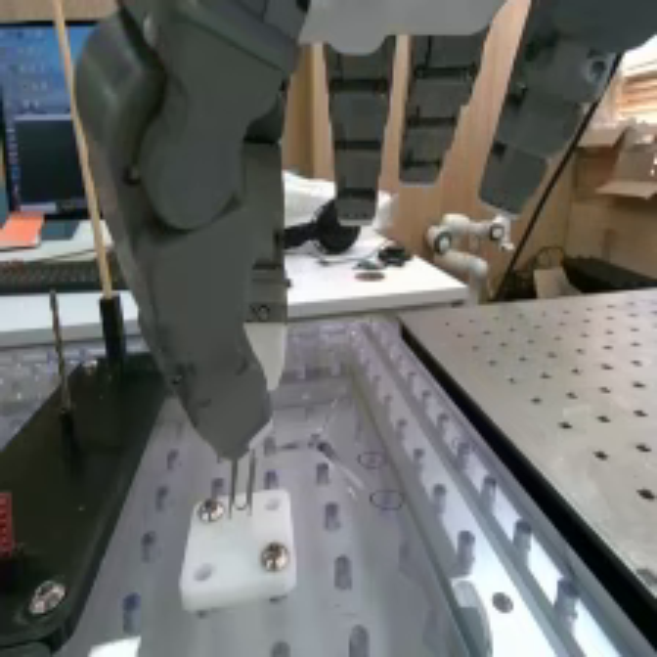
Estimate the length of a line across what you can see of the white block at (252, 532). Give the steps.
True size ≈ 3.9 cm
Endpoints: (189, 532), (291, 532)
Size in pixels = 291 − 189 = 102 px
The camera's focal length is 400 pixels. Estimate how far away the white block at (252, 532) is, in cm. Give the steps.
Distance = focal length × true size ÷ size in pixels = 400 × 3.9 ÷ 102 = 15.3 cm
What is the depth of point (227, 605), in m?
0.13
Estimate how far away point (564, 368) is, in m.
0.28
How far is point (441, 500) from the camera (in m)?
0.18
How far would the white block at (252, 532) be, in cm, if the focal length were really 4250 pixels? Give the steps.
Distance = focal length × true size ÷ size in pixels = 4250 × 3.9 ÷ 102 = 162.5 cm
